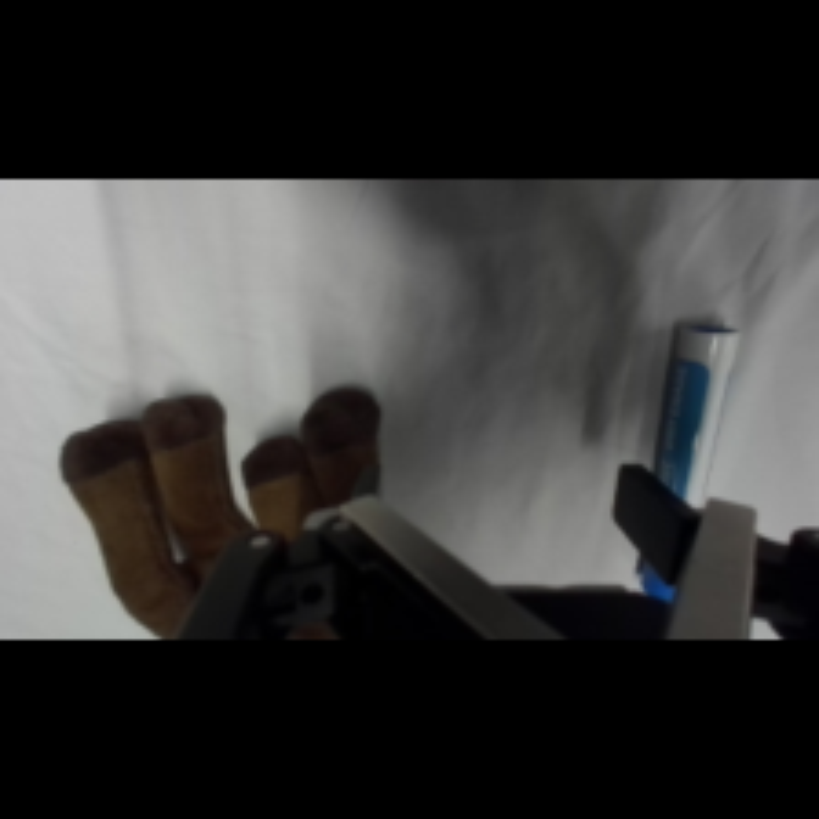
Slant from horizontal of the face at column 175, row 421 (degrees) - 45°
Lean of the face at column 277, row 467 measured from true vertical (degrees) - 44°
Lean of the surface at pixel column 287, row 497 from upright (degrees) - 71°
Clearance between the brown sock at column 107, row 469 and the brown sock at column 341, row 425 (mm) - 61 millimetres
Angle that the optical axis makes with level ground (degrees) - 72°
